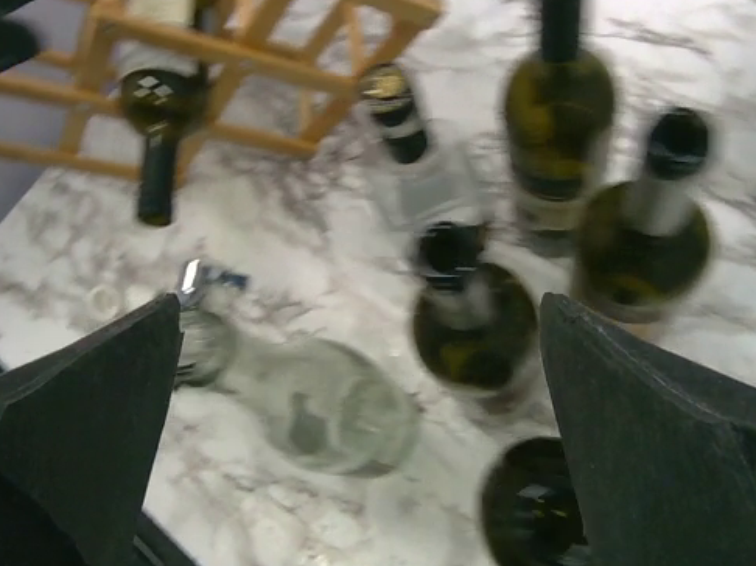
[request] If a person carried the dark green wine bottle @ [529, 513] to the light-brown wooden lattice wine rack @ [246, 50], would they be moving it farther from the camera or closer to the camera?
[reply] Farther.
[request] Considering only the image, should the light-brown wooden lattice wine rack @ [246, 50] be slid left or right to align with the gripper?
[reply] Right.
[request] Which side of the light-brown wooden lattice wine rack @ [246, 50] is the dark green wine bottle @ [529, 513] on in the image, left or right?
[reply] Right.
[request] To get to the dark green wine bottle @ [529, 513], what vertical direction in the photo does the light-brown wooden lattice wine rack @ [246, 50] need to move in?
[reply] Down.
